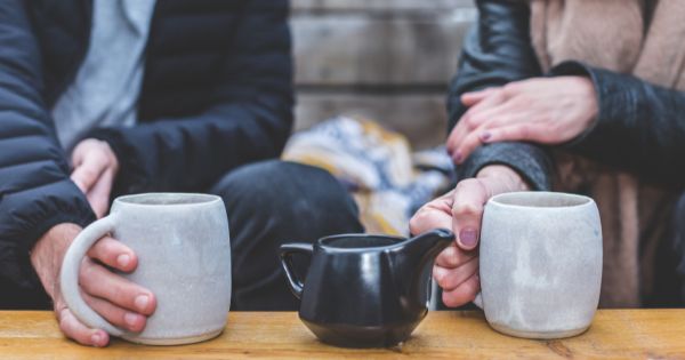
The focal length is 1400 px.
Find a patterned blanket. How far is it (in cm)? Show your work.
Location: (375, 169)
Edge pixels: (297, 133), (436, 194)
Size in the image = √((436 − 297)² + (194 − 133)²) = 152 px
Physical size ≈ 22.5 cm
Depth = focal length × physical size / size in the image = 1400 × 22.5 / 152 = 207.2 cm
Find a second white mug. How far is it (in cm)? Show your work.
Location: (540, 263)
Edge pixels: (538, 337), (542, 192)
Size in the image = √((542 − 538)² + (337 − 192)²) = 145 px
Physical size ≈ 10.1 cm
Depth = focal length × physical size / size in the image = 1400 × 10.1 / 145 = 97.5 cm
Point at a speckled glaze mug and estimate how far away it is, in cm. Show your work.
Location: (164, 264)
Edge pixels: (79, 234), (230, 288)
Size in the image = √((230 − 79)² + (288 − 234)²) = 160 px
Physical size ≈ 11.0 cm
Depth = focal length × physical size / size in the image = 1400 × 11.0 / 160 = 96.2 cm
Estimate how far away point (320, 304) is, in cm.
94.7
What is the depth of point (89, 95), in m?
1.414
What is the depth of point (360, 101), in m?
2.310
